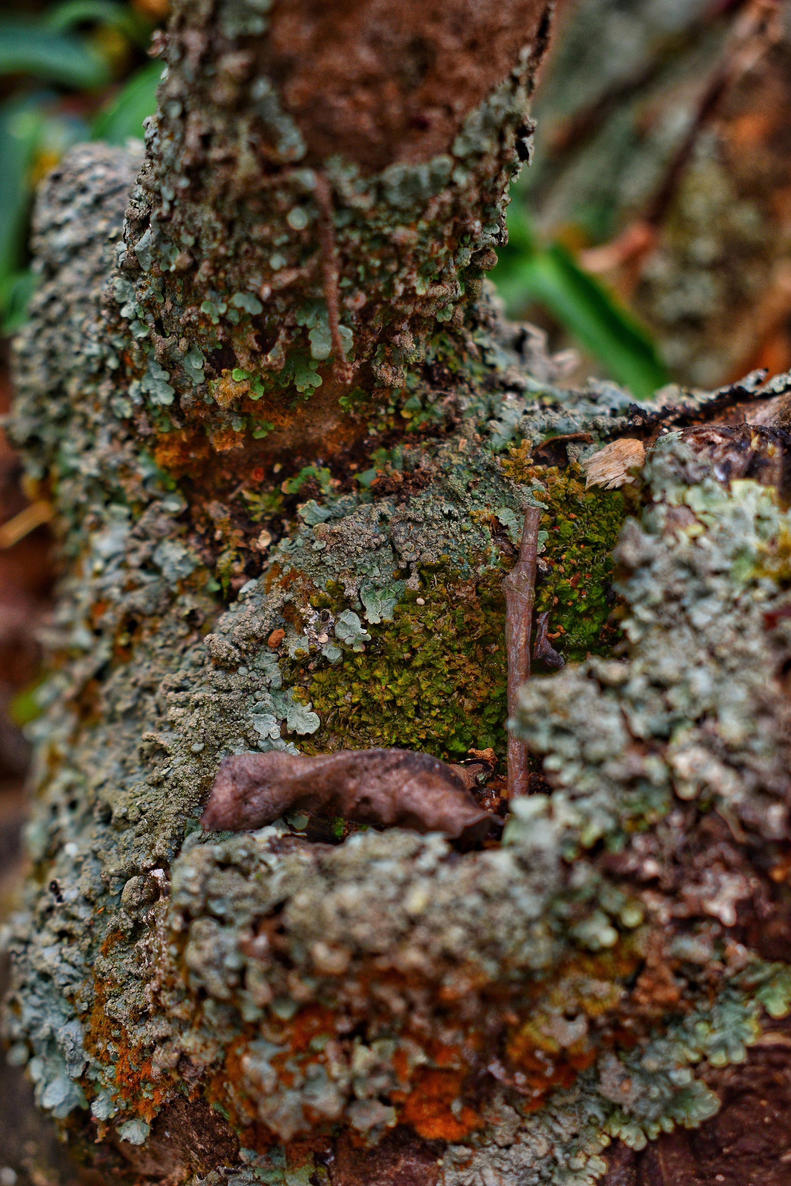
distance camera the thin brown twig at (520,642)
Report lengths in millimeters.
approx. 121 mm
Along the viewing direction, how far away is the small brown debris at (345,792) (millimeters)?
approx. 111 mm
depth check: the green moss at (421,674) vs the spot at (356,128), which is farther
the green moss at (421,674)
What is the distance between the camera and the spot at (419,516) (millimeters)?
approx. 128 mm
Straight-line distance, the small brown debris at (345,792) to the bright green moss clump at (577,555) (millimeters)?
approx. 44 mm
Can you tell how far the bright green moss clump at (577,555) is from the camera (millimeters)?
approx. 124 mm
Going by depth from the camera, is the spot at (434,63) the nearer one relative to the spot at (287,480)?
yes
